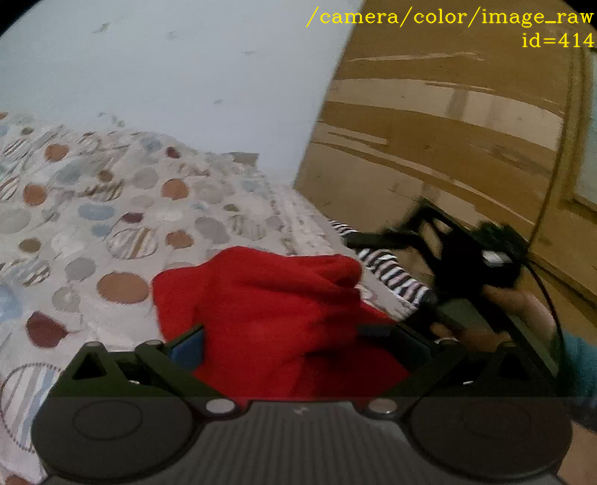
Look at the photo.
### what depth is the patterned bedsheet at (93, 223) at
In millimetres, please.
341 mm

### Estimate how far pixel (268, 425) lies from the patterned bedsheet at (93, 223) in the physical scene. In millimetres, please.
441 mm

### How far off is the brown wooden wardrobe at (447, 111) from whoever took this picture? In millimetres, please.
842 mm

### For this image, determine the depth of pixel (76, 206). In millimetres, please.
351 mm

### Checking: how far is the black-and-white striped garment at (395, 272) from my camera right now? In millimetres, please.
718 mm

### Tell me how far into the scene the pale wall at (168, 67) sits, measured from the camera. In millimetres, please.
1029 mm

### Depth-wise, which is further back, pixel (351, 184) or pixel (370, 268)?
pixel (351, 184)

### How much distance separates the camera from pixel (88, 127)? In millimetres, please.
964 mm

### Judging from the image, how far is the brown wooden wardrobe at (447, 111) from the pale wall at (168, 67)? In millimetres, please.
1313 mm

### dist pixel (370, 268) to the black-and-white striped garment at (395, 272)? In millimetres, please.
69 mm

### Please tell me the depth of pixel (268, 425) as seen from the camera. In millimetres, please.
51 mm

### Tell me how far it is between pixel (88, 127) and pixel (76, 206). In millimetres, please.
1087 mm

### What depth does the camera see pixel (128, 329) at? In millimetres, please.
224 mm

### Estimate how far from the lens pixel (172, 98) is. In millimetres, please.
1128 mm

